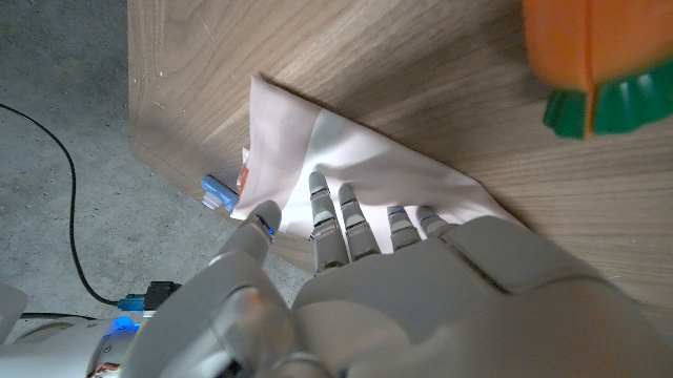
Prompt: Camera-to-spot at (569, 100) range?
Response: Around 8.2 centimeters.

Prompt: how far away is the orange carrot seen at (594, 63) from the camera in this shot
Response: Around 6.8 centimeters.

Prompt: i need the depth for the spot at (500, 198)
Response: Around 17.7 centimeters.

